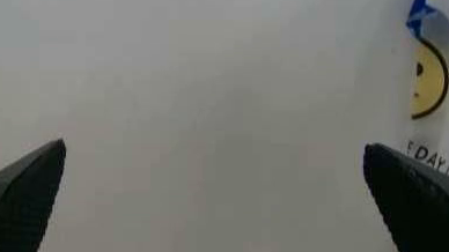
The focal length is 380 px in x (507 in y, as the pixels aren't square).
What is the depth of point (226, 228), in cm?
55.0
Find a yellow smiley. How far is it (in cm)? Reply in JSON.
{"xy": [431, 84], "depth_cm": 48.9}
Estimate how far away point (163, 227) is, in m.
0.56
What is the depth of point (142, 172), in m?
0.54
